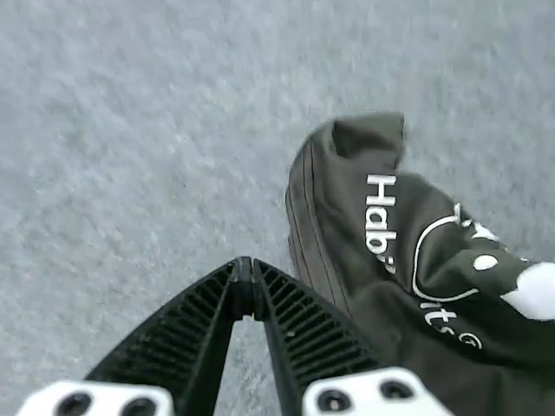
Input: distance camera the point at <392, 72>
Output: Approx. 29.7 cm.
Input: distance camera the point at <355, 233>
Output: Approx. 23.9 cm.
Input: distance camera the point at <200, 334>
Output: Approx. 9.6 cm.
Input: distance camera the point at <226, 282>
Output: Approx. 11.7 cm.
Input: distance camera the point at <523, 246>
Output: Approx. 25.9 cm.
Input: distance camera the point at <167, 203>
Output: Approx. 27.8 cm.
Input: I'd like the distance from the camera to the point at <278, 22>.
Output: Approx. 31.3 cm.
